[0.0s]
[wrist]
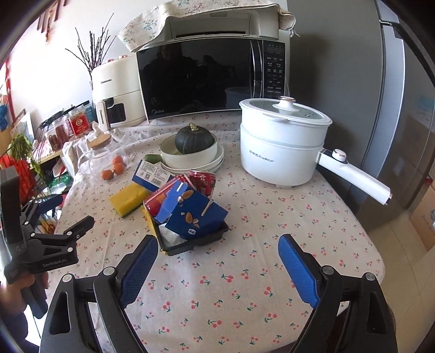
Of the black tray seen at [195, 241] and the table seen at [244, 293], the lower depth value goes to the table.
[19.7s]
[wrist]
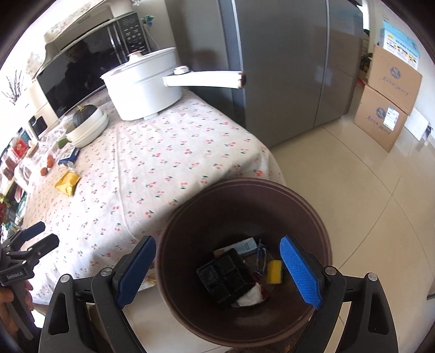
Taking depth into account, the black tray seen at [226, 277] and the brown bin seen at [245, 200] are 8.0 inches apart.
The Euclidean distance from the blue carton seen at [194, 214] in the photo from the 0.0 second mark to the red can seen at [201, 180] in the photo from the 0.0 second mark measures 2.6 inches.
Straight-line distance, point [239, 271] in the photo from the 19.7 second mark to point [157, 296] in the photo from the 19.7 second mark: 10.6 inches.
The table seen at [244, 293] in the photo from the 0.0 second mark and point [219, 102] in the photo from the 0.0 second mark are 19.5 inches apart.
